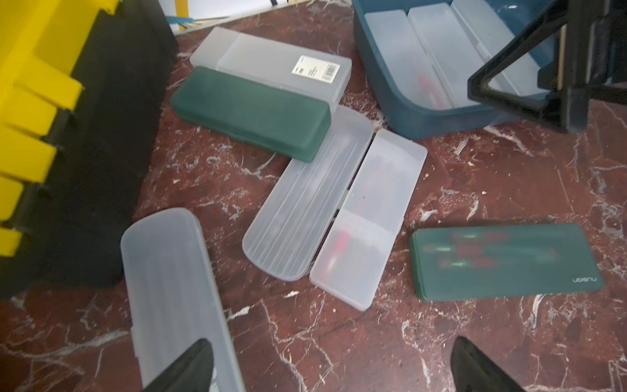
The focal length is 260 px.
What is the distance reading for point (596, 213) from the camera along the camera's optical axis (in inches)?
12.01

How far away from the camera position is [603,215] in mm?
304

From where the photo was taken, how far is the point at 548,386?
236mm

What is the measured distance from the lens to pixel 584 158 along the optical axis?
1.103 feet

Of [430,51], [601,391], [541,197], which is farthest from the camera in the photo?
[430,51]

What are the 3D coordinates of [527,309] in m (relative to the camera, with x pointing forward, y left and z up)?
(0.264, -0.236, -0.117)

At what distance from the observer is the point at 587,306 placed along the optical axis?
26.4 centimetres

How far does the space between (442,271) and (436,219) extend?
69 mm

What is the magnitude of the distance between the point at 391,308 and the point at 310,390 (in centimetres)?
10.9

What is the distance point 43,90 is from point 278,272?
0.710ft

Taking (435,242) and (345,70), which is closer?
(435,242)

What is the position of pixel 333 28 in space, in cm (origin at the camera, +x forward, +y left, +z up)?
(43.2, -3.5, 26.1)

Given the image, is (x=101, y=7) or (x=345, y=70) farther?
(x=345, y=70)

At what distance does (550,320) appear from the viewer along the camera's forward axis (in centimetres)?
25.9

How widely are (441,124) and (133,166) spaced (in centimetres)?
35.6

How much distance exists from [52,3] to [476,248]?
1.355ft

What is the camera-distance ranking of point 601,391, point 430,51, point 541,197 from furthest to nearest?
point 430,51
point 541,197
point 601,391

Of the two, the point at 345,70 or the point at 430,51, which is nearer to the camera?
the point at 345,70

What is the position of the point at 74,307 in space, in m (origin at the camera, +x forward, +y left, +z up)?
(0.272, 0.239, -0.105)

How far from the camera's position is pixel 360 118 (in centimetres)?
33.8

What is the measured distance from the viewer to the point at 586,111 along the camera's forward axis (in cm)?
12.8

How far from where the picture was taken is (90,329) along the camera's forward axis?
264mm

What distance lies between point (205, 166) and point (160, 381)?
286 millimetres
